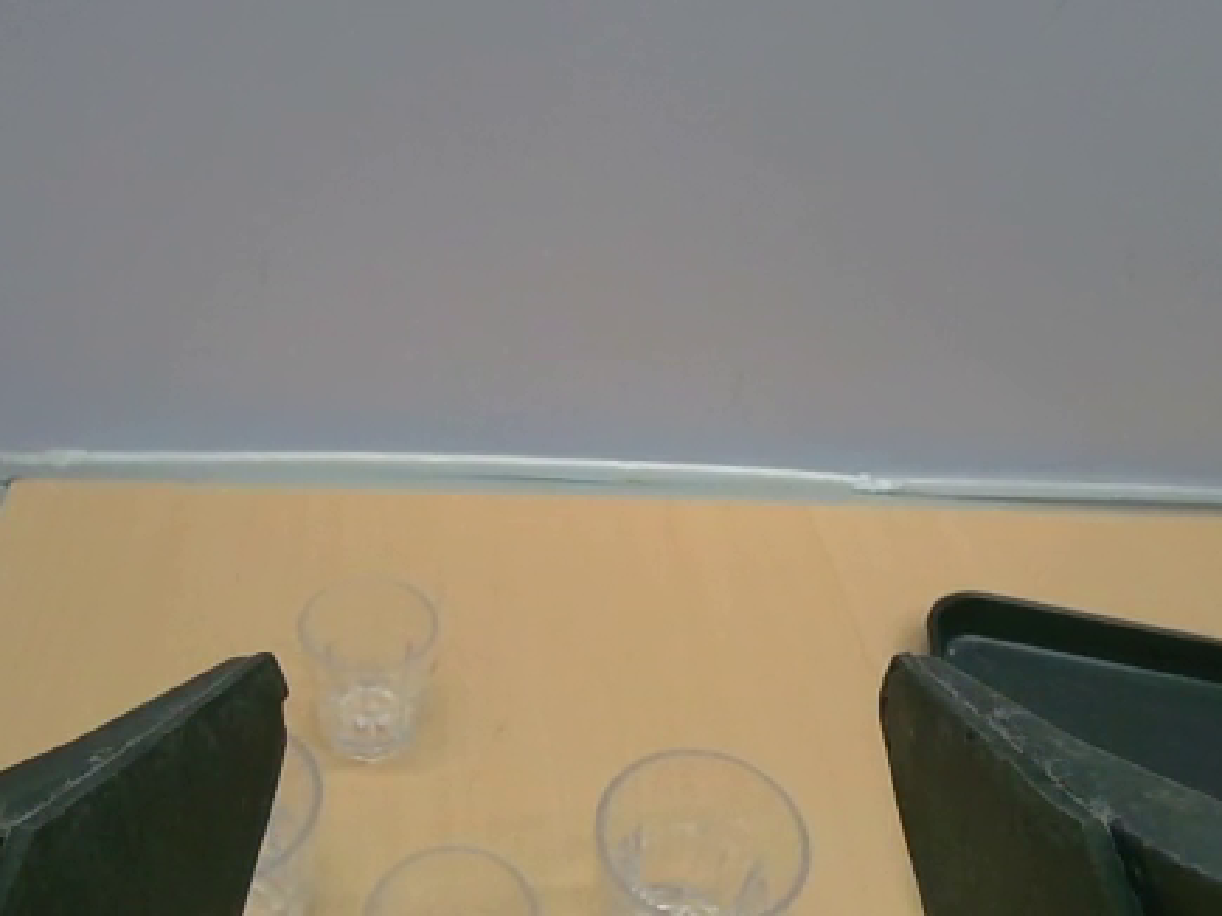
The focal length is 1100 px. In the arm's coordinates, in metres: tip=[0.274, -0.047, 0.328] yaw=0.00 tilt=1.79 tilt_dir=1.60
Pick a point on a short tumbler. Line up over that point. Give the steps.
Short tumbler: at (703, 835)
Where the gripper would land: below the image
Gap right in the image ≈ 0.074 m
Gap up in the image ≈ 0.191 m
Image right, in the arm's axes = (cos(yaw), sin(yaw)) = (cos(0.00), sin(0.00)) = (1.000, 0.000)
Image up, in the arm's axes = (-sin(yaw), cos(yaw)) = (0.000, 1.000)
Move = gap right * image right + gap up * image up = 0.074 * (1.000, 0.000) + 0.191 * (0.000, 1.000) = (0.074, 0.191) m
Target = tip + move = (0.274, -0.047) + (0.074, 0.191) = (0.348, 0.144) m
Distance to move = sqrt(0.074^2 + 0.191^2) = 0.205 m
Lined up to begin with (within 0.02 m)? 0.205 >= 0.02, so no
